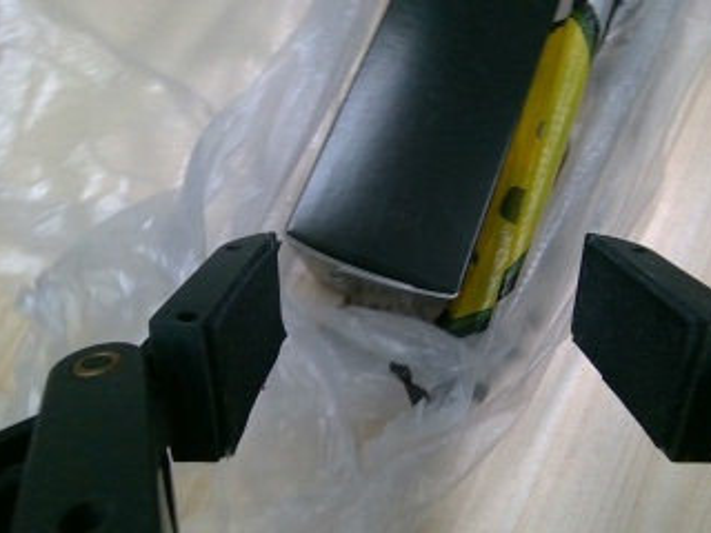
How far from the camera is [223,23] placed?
212 millimetres

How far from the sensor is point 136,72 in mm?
209

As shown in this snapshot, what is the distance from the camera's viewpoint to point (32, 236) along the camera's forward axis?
0.193m

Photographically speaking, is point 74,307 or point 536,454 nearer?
point 536,454

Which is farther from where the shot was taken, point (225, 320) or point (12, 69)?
point (12, 69)

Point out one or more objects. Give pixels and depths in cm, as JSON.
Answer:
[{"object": "packet", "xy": [529, 167], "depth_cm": 14.0}]

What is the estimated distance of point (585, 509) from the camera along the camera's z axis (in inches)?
5.98

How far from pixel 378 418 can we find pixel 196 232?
95 millimetres

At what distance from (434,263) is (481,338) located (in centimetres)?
2.8

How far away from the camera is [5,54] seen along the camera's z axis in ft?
0.707

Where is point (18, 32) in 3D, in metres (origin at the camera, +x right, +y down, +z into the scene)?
(-0.145, -0.101, 0.218)

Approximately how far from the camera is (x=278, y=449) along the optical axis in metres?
0.166

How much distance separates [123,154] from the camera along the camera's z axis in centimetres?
19.9

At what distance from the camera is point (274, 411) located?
168 mm

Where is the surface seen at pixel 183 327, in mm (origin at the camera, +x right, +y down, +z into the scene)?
(-25, 9, 71)

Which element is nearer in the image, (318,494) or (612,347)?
(612,347)

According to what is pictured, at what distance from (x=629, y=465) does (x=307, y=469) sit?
0.108m
